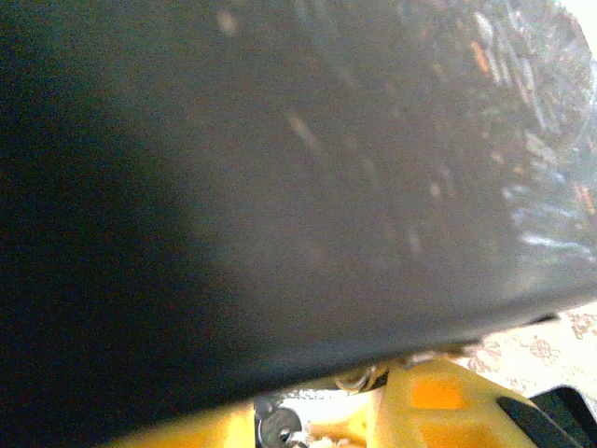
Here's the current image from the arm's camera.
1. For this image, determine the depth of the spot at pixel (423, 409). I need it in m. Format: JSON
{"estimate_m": 0.060}
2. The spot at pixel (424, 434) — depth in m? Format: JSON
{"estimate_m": 0.056}
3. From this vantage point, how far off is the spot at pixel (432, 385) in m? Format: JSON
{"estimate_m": 0.071}
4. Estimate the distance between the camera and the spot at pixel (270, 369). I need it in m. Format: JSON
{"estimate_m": 0.066}
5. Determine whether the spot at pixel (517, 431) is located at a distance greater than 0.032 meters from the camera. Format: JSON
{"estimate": true}
